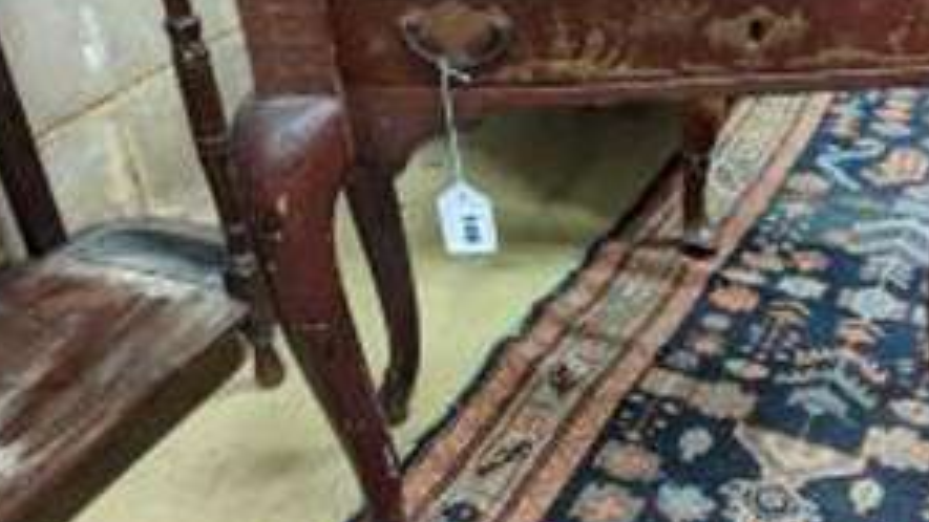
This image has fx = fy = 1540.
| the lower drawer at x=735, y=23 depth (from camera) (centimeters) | 102 |
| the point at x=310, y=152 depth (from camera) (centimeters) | 102 |
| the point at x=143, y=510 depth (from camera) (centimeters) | 145 |
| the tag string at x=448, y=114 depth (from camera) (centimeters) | 104 |
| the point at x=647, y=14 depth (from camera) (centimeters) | 101 |
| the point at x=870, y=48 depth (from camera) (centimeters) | 104 |
